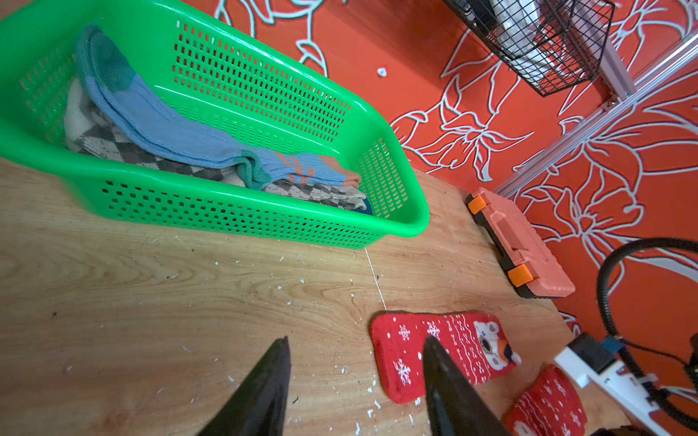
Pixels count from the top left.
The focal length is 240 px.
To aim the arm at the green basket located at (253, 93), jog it 14 cm to the left and 7 cm up.
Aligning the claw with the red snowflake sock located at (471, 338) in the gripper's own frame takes 17 cm to the right and 22 cm down.
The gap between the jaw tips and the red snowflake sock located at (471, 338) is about 33 cm.
